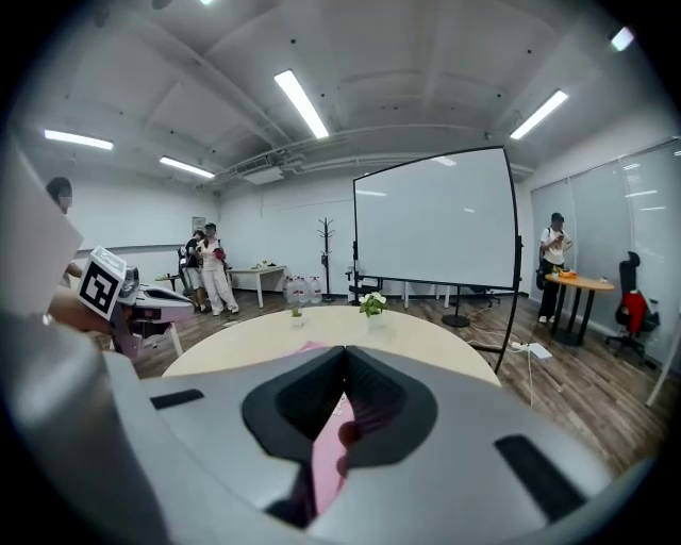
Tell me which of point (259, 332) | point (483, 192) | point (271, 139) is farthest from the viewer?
point (271, 139)

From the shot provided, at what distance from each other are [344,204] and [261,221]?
2201mm

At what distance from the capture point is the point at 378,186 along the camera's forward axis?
119.4 centimetres

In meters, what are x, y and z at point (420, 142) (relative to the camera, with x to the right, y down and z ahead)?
(1.507, -2.668, 2.520)

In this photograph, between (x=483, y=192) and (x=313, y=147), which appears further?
(x=313, y=147)

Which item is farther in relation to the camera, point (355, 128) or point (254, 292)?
point (254, 292)

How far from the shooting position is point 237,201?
3826 mm

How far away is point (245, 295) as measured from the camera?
3.757 meters

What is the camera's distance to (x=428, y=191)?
3.148ft

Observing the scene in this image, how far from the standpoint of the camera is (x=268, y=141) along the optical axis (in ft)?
7.786

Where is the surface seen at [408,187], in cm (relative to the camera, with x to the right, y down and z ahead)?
(45.1, -62.8, 104.5)

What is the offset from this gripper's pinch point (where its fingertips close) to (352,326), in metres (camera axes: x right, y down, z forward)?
(0.034, 0.176, 0.565)

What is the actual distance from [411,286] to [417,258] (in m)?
2.262

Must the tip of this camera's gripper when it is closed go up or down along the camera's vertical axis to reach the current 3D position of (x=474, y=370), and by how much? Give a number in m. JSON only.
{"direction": "down", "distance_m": 0.212}

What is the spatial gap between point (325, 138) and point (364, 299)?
3.331 m

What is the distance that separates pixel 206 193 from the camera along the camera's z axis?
348.7 centimetres

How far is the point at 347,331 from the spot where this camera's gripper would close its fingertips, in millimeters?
554

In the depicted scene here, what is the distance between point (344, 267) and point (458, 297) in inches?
85.60

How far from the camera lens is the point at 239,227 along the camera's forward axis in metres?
3.878

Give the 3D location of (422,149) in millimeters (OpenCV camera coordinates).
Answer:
(1561, -2533, 2589)

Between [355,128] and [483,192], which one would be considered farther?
[355,128]

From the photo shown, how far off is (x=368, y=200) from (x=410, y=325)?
3.454 feet

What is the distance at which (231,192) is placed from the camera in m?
3.849

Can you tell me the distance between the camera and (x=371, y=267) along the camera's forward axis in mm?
1362

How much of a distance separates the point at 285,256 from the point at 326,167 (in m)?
2.144

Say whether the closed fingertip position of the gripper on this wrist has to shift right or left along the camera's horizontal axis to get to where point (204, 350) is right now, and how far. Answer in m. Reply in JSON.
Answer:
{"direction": "left", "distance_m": 0.498}

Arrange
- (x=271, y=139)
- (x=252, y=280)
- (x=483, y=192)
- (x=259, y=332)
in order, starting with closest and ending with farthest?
(x=259, y=332) < (x=483, y=192) < (x=271, y=139) < (x=252, y=280)
